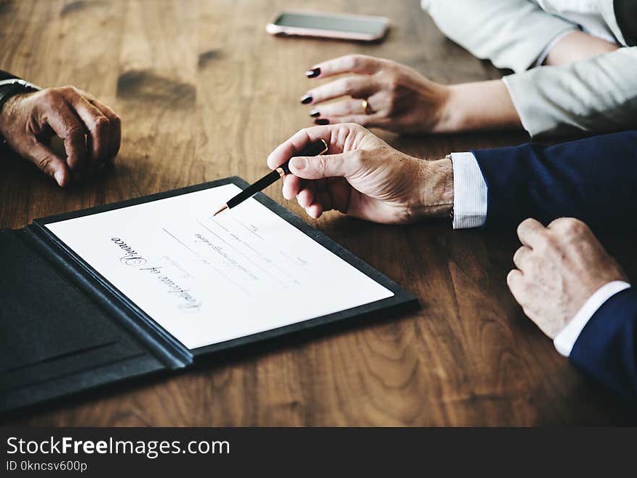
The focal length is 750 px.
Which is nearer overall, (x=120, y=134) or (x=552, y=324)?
(x=552, y=324)

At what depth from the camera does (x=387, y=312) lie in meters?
0.82

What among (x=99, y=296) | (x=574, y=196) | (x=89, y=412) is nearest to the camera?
(x=89, y=412)

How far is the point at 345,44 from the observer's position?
5.46 ft

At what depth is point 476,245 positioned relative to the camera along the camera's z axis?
97 cm

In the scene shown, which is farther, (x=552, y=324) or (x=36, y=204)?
(x=36, y=204)

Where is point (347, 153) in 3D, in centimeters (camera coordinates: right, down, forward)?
(4, -11, 98)

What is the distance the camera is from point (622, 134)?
3.41 ft

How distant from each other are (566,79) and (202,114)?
0.63 metres

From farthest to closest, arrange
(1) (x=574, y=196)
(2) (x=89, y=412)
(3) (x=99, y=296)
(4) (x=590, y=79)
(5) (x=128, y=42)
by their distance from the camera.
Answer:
(5) (x=128, y=42), (4) (x=590, y=79), (1) (x=574, y=196), (3) (x=99, y=296), (2) (x=89, y=412)

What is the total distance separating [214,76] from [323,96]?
0.27 meters

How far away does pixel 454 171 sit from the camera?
3.35 ft

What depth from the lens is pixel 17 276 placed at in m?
0.83

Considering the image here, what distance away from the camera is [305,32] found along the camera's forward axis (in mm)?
1688

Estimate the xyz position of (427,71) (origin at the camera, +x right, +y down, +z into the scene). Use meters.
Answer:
(0.22, -0.34, 1.53)

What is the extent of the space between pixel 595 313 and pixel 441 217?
0.97 feet

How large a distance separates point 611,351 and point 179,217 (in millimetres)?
540

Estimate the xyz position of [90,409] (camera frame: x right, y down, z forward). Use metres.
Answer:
(-0.21, 0.15, 0.68)

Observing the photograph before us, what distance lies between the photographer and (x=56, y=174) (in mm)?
1096

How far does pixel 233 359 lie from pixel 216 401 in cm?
6

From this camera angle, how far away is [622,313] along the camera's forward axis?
76cm

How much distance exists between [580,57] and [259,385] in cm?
105
